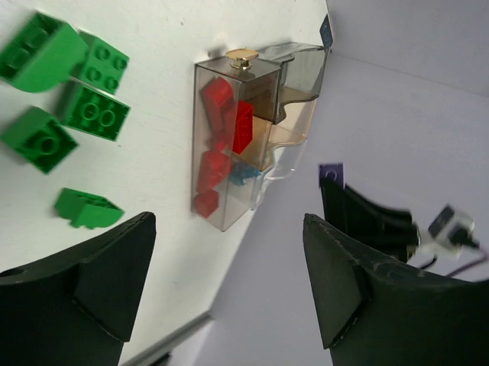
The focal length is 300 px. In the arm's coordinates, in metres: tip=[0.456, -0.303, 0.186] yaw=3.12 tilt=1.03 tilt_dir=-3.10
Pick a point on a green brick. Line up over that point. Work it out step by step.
Green brick: pixel (36, 135)
Going straight down, the gripper lands at: (51, 129)
Error right in the picture ≈ -0.009 m
Error up in the picture ≈ 0.001 m
Picture right, in the arm's axes = (cos(yaw), sin(yaw)) = (cos(3.12), sin(3.12)) = (-1.000, 0.022)
Picture up, in the arm's axes = (-sin(yaw), cos(yaw)) = (-0.022, -1.000)
Move = error right × picture right + error up × picture up = -0.009 × (-1.000, 0.022) + 0.001 × (-0.022, -1.000) = (0.009, -0.001) m
New position = tip + move = (0.456, -0.303) + (0.009, -0.001) = (0.465, -0.304) m
Distance to move = √(0.009² + (-0.001)²) = 0.009 m
Lined up already (within 0.02 m)? 0.009 < 0.02, so yes
